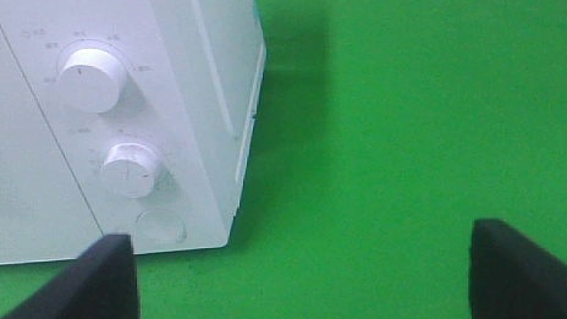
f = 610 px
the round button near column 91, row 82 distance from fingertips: 27 centimetres
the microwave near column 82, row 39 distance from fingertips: 27 centimetres
